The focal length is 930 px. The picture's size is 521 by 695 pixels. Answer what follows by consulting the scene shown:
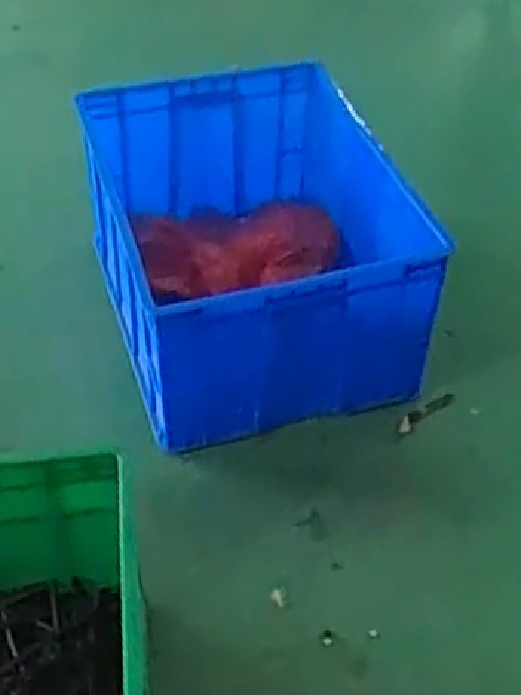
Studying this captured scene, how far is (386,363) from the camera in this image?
4.194 feet

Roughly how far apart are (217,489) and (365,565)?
0.224 metres

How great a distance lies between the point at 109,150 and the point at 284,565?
2.442 feet

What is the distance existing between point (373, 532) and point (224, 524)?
194 millimetres

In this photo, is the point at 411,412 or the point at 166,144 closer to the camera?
the point at 411,412

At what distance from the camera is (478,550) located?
1.150 metres

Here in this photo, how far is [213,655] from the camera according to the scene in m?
1.044

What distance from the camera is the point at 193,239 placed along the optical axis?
1.409 metres

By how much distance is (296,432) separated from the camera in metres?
1.327

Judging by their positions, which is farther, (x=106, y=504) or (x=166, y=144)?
(x=166, y=144)

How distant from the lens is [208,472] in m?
1.273

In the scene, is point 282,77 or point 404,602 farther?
point 282,77

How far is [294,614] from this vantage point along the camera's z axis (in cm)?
110.3

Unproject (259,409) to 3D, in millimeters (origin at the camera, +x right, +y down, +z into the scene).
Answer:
(-2, 88, 1322)

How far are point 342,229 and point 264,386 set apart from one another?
279 mm

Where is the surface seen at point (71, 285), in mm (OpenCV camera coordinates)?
(-294, -96, 1448)

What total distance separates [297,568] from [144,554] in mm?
193

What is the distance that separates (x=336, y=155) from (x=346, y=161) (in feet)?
0.076

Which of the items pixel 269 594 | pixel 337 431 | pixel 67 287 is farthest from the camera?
pixel 67 287

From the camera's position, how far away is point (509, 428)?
4.164 feet

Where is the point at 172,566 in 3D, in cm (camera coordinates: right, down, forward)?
(-10.7, 26.8, 112.7)

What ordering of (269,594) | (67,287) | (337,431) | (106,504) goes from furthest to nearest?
(67,287) > (337,431) > (269,594) > (106,504)

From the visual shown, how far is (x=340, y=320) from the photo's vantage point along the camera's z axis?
1230 mm
